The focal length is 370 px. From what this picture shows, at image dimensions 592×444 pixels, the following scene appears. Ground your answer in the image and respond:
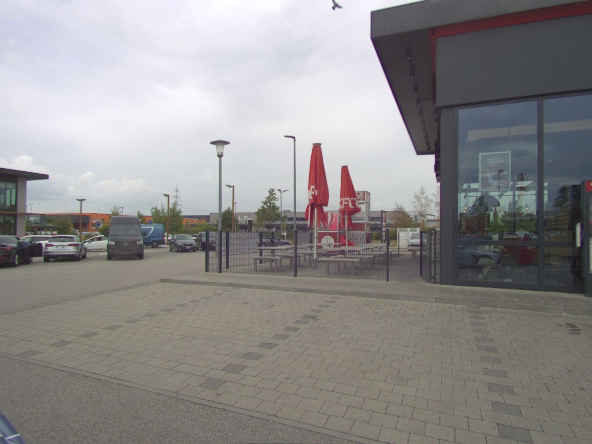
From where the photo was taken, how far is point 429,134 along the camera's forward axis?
1872 centimetres

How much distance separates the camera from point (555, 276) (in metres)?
12.1

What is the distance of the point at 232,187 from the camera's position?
34.6 meters

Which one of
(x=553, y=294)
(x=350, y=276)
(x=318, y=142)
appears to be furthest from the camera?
(x=318, y=142)

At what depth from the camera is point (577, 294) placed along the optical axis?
7.43 metres

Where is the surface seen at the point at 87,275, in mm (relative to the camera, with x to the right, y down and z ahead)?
(-7142, 1780, 12258)

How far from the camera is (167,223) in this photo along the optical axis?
4262 cm

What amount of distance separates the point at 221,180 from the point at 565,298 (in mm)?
8986

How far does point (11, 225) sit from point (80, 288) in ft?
204

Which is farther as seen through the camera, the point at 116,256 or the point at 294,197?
the point at 116,256

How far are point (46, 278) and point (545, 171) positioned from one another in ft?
45.4

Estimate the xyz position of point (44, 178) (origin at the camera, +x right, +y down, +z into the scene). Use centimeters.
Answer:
(-3419, -569, 4835)

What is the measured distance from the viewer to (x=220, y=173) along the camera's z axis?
455 inches

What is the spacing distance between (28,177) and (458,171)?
54.0 meters

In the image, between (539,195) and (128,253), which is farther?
(128,253)

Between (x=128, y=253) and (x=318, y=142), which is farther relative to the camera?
(x=128, y=253)

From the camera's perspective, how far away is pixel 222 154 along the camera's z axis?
11605mm

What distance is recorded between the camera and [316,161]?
497 inches

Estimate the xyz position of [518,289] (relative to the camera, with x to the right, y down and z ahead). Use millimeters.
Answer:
(4608, 1355, 7935)

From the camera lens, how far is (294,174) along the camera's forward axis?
17861mm

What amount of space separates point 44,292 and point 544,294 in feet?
34.6

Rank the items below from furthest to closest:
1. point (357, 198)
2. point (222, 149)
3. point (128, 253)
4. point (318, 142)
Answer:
point (128, 253)
point (357, 198)
point (318, 142)
point (222, 149)

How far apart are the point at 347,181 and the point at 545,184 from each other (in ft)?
30.2
